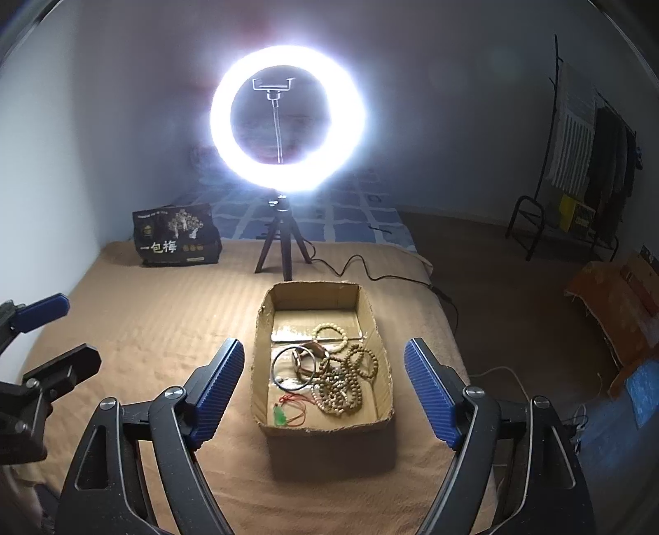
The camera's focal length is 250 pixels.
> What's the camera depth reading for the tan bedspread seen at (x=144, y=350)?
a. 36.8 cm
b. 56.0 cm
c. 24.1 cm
a
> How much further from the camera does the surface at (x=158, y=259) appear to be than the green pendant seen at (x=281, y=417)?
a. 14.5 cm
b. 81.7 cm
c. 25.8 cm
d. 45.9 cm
c
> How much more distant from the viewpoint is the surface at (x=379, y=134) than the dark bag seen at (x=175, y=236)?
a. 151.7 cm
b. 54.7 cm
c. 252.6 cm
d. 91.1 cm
d
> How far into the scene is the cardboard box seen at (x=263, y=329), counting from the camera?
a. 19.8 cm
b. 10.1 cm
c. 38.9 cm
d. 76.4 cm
c
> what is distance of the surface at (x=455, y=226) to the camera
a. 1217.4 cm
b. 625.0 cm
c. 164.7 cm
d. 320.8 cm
c
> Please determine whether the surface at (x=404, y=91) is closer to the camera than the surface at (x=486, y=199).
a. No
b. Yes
b
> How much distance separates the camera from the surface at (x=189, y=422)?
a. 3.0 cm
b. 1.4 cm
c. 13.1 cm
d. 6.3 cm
d
